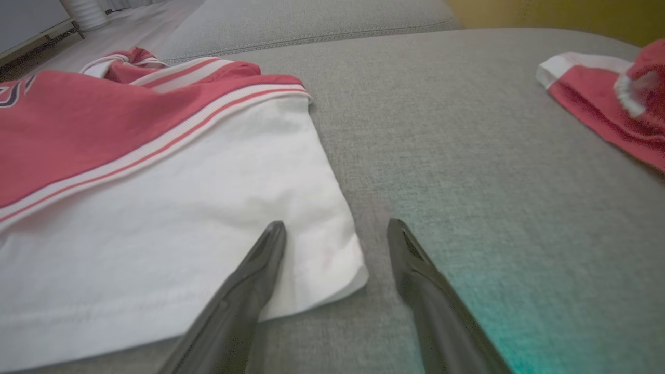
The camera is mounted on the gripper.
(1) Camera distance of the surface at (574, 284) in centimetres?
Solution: Looks like 8.1 cm.
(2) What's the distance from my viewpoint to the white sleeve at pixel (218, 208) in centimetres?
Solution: 10.6 cm or so.
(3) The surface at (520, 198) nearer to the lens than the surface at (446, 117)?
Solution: yes
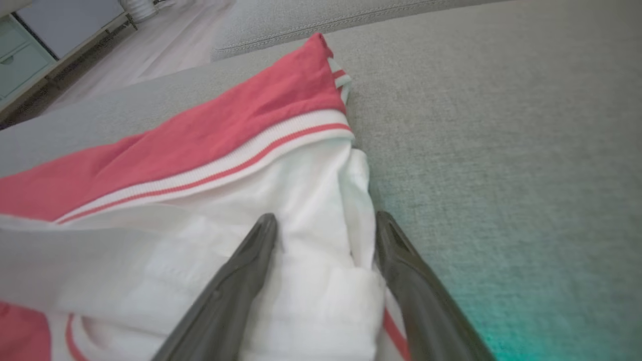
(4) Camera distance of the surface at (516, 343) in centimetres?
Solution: Looks like 6.4 cm.
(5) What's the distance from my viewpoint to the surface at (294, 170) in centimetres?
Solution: 10.6 cm or so.
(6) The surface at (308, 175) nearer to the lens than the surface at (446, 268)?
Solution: no
